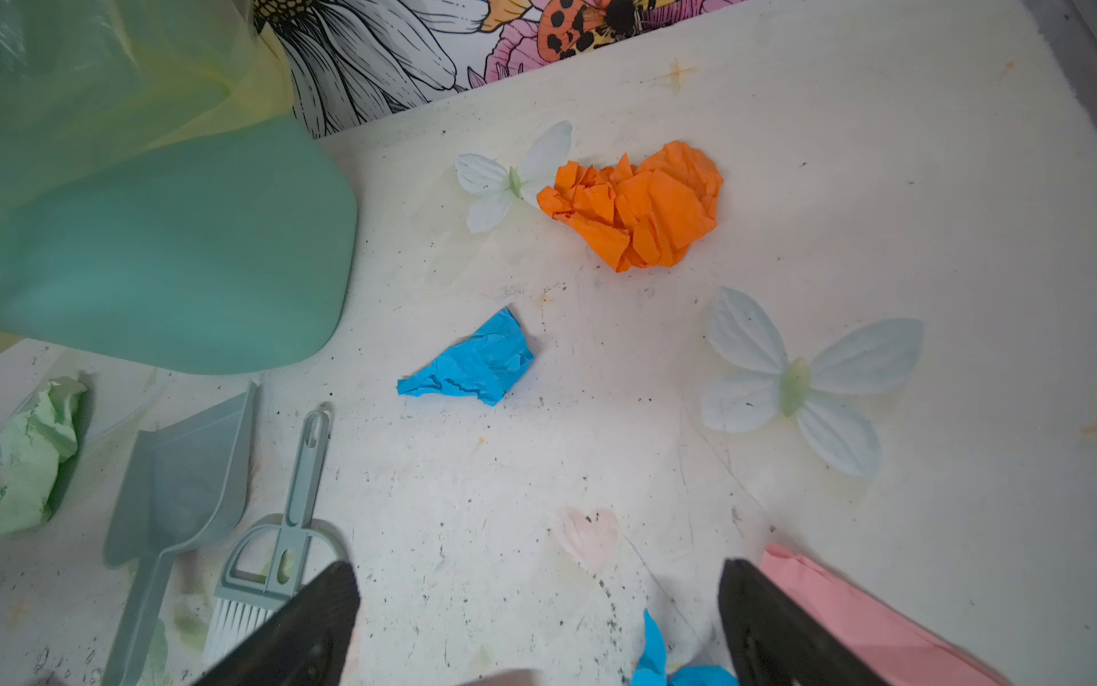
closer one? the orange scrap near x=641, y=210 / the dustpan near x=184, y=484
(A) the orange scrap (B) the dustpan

A

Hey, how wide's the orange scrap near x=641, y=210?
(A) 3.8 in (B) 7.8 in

A

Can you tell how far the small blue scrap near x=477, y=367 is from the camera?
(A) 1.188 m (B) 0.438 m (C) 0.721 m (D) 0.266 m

D

